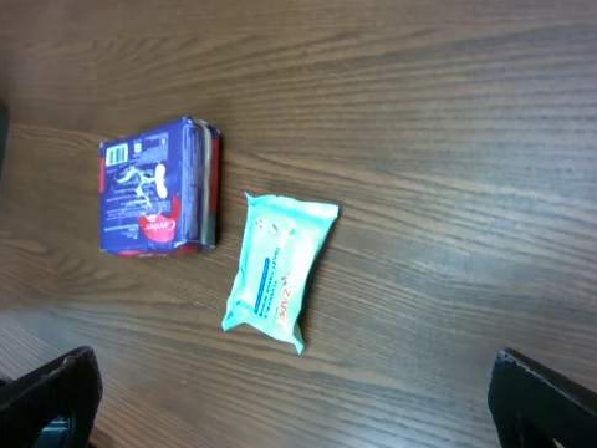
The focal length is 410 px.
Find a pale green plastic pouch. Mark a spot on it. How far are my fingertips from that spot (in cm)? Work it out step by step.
Where the fingertips would meet: pixel (291, 370), depth ≈ 9.5 cm
Pale green plastic pouch: pixel (289, 223), depth ≈ 34.5 cm
Forward = object depth − fingertip depth = 34.5 − 9.5 = 25.0 cm
Right of the fingertips ≈ -0.2 cm
Down from the fingertips ≈ -3.4 cm
Distance = √(forward² + right² + down²) = √(25.0² + (-0.2)² + (-3.4)²) = 25.2 cm
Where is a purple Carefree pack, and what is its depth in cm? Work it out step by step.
Position in the image: (159, 163)
Opposite edges: (159, 127), (159, 255)
Size in pixels = 255 − 127 = 128 px
True size ≈ 12.2 cm
Distance from the camera = focal length × true size ÷ size in pixels = 410 × 12.2 ÷ 128 = 39.1 cm
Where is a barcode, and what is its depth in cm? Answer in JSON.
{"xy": [117, 151], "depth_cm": 40.9}
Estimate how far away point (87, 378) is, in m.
0.091
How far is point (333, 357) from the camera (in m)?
0.344
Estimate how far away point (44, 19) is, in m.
0.592
